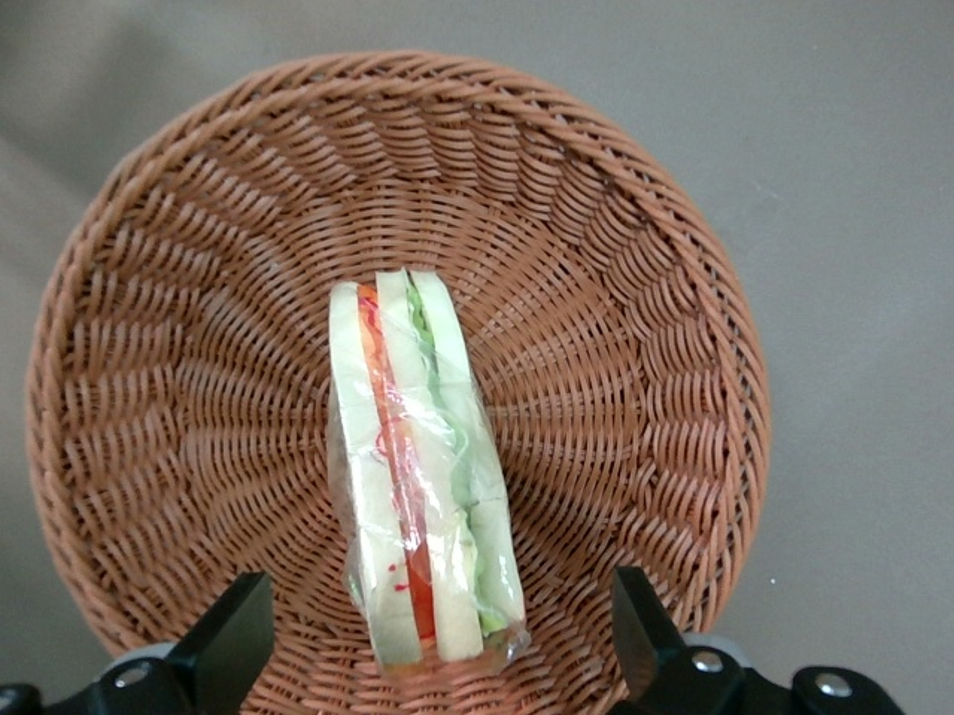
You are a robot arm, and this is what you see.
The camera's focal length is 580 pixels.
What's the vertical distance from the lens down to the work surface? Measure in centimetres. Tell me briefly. The camera is at 27.7 cm.
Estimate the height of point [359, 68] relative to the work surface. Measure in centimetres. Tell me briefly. Its height is 5.8 cm.
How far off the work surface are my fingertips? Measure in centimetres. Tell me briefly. The tips are 11.9 cm up.
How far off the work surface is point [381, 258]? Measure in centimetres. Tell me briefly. It's 2.0 cm up.
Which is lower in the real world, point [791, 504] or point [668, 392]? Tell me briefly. Point [791, 504] is lower.
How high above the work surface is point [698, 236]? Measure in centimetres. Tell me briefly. Its height is 6.0 cm.
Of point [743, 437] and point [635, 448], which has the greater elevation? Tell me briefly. It's point [743, 437].
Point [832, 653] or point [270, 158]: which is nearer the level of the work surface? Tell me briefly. Point [832, 653] is lower.
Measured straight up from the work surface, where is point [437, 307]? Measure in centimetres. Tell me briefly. Its height is 5.1 cm.
